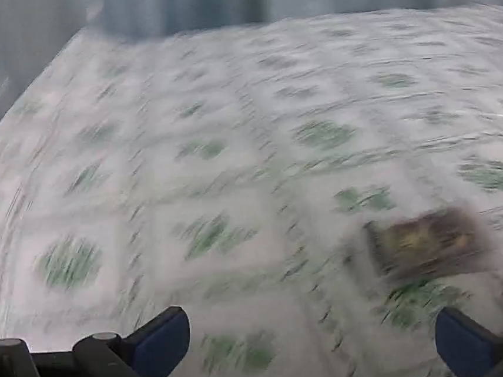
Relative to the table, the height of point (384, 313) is 0 centimeters.
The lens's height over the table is 19 centimeters.
